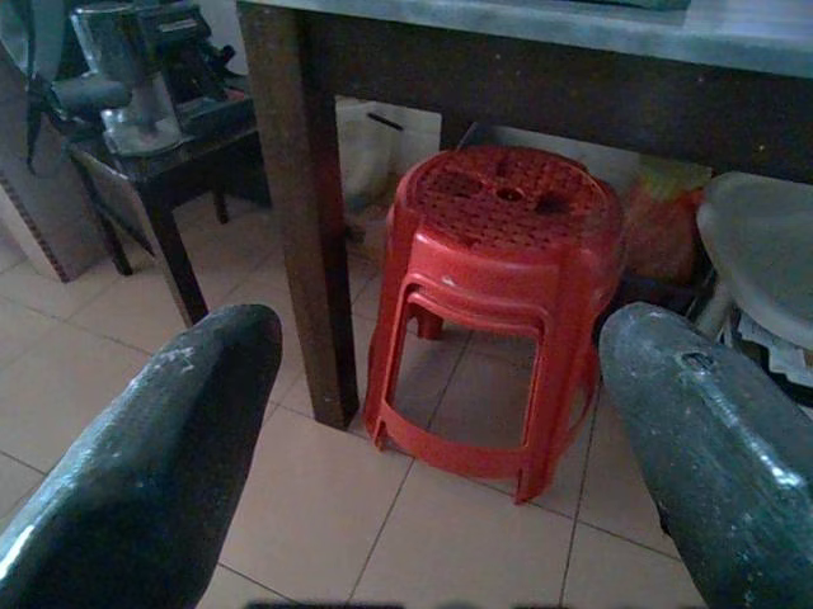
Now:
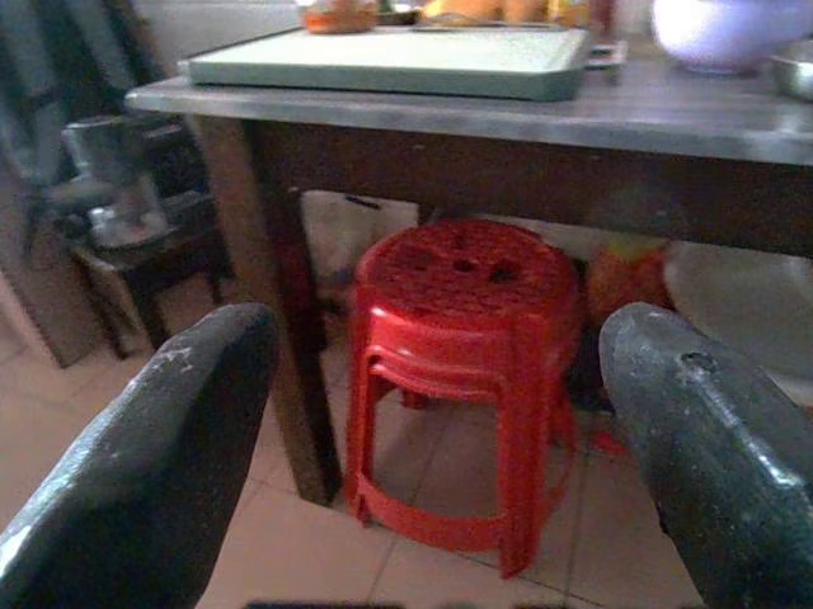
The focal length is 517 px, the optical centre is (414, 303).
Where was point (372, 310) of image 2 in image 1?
[414, 236]
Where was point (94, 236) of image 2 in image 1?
[104, 142]
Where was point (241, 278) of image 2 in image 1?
[275, 195]
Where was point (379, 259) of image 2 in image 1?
[418, 182]
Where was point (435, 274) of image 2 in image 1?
[478, 202]
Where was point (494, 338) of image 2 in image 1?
[543, 272]
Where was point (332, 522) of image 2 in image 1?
[348, 445]
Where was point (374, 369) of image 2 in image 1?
[411, 298]
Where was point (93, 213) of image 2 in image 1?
[102, 116]
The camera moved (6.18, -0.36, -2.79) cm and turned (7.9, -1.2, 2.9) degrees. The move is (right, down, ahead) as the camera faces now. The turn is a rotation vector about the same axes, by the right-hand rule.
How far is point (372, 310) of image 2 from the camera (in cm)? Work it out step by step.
In image 1: (414, 236)
Lens distortion: small
Without the rotation = (414, 236) rotated by (-7.9, 1.2, -2.9) degrees = (423, 307)
Shift in x = 423 - 372 = 51 px
Pixels from centre = 423 - 414 = 9 px
Depth = (focal length * move right - pixels from centre * move ahead) / shift = (517 * 6.18 - 9 * (-2.79)) / 51 = (3195.06 - (-25.11)) / 51 = 3220.17 / 51 = 63.1 cm
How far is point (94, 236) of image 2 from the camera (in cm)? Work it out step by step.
In image 1: (104, 142)
Lens distortion: small
Without the rotation = (104, 142) rotated by (-7.9, 1.2, -2.9) degrees = (122, 234)
Shift in x = 122 - 94 = 28 px
Pixels from centre = 122 - 414 = -292 px
Depth = (focal length * move right - pixels from centre * move ahead) / shift = (517 * 6.18 - (-292) * (-2.79)) / 28 = (3195.06 - 814.68) / 28 = 2380.38 / 28 = 85.0 cm
